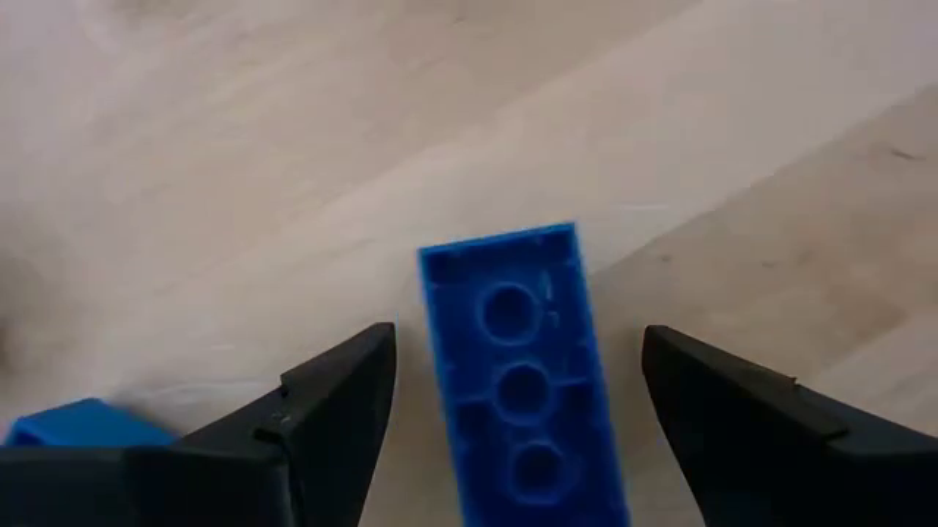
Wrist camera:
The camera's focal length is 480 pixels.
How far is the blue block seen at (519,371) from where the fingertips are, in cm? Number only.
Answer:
1.3
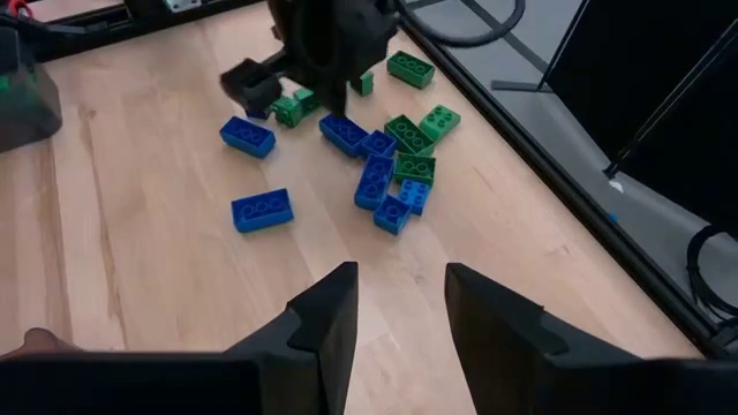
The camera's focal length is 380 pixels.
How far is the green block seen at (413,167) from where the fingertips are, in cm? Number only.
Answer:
34.3
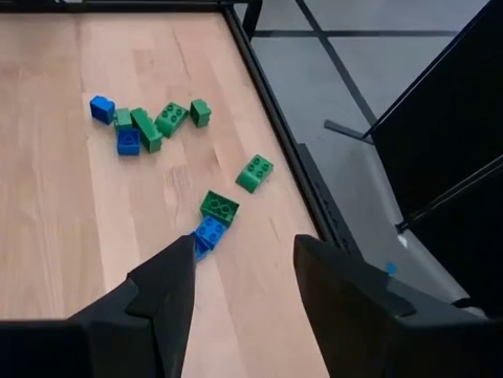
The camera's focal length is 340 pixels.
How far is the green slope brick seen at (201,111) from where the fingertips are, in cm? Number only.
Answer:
45.0
